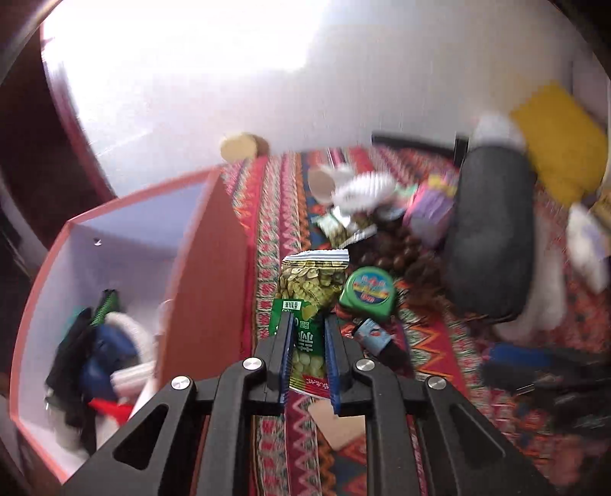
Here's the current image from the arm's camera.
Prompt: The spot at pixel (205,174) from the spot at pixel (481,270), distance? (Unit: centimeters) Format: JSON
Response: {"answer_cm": 29.8}

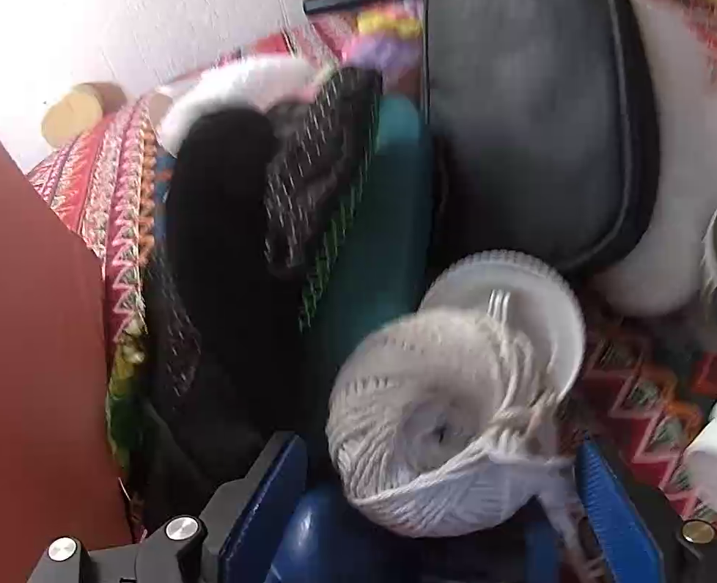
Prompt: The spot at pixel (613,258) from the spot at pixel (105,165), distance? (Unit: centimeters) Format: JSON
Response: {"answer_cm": 39.2}

